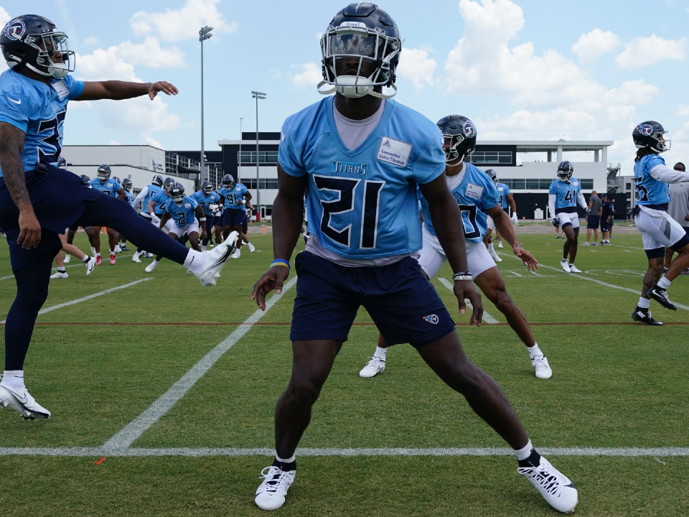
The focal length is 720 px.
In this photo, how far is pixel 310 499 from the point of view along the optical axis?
3.09 m

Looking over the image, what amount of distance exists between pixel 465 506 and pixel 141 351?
407cm

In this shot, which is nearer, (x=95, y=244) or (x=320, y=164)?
(x=320, y=164)

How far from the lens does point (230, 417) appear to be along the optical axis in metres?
4.28

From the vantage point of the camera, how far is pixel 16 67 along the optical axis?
400 cm

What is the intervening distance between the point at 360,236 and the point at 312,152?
41 centimetres

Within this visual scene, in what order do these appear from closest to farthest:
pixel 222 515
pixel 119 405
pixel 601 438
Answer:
pixel 222 515, pixel 601 438, pixel 119 405

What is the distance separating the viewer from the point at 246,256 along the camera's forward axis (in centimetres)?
2023

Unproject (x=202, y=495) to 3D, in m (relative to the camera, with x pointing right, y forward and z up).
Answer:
(-0.61, 3.12, -1.03)

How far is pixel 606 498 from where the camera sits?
305cm

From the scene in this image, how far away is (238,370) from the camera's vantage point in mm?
5567

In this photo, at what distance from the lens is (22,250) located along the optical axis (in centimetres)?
399

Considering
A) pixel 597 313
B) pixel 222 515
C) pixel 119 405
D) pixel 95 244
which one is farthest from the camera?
pixel 95 244

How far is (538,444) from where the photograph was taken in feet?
12.3

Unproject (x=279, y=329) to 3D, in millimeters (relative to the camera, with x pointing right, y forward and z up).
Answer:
(-679, 7522, -746)

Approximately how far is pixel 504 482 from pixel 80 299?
327 inches

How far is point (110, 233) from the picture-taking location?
19.3 metres

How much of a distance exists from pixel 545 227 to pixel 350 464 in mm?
46610

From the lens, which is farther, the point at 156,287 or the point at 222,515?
the point at 156,287

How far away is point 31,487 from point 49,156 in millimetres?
1828

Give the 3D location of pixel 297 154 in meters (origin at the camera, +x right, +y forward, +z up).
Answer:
(-0.20, 3.05, 0.44)

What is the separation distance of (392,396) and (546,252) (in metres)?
18.0
